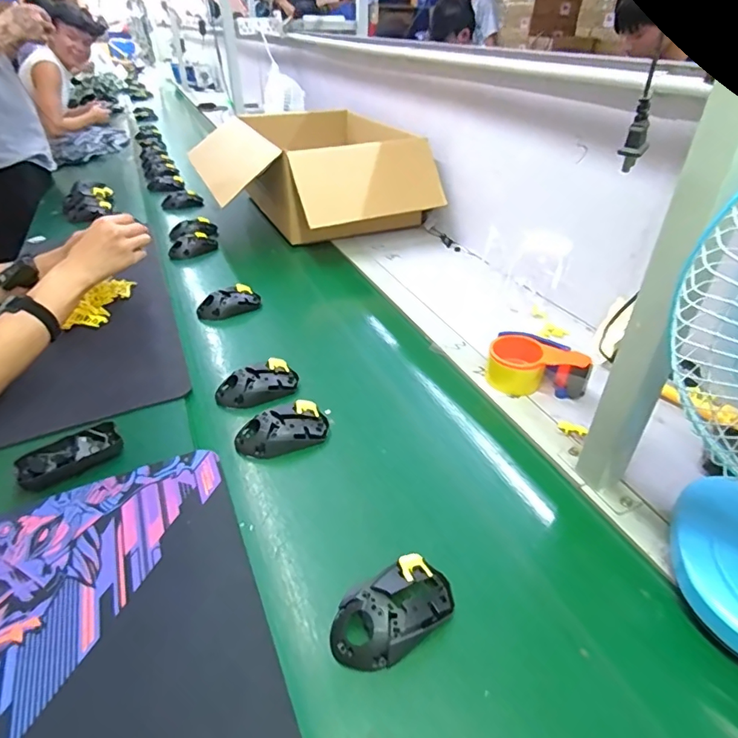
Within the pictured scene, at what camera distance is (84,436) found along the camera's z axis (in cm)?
58.3

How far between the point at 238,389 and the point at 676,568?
544 mm

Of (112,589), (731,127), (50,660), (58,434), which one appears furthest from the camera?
(58,434)

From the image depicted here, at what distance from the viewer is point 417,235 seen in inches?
47.85

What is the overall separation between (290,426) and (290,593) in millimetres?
208

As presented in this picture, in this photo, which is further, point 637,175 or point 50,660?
point 637,175

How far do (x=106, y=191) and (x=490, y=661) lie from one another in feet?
5.092

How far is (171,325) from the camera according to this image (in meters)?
0.852

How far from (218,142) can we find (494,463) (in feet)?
3.698

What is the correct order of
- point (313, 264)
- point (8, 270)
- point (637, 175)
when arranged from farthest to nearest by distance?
point (313, 264)
point (8, 270)
point (637, 175)

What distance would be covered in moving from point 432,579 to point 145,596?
0.266 meters

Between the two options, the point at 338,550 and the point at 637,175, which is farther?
the point at 637,175

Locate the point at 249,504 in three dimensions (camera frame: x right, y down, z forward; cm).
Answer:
(-13.2, 15.0, 53.3)

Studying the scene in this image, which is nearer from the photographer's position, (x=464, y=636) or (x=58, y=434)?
(x=464, y=636)

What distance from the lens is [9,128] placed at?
1.384 metres

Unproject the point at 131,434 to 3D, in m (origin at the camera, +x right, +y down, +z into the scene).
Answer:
(-0.305, 0.084, 0.619)

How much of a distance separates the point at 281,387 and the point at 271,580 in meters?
0.288

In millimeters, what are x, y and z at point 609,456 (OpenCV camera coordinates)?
(265, 97, 531)

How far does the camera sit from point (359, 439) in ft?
2.056

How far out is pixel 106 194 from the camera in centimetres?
142.4

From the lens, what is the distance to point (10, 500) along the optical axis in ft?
1.733

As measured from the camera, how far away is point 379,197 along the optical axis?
107.3cm

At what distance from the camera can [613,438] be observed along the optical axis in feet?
1.676
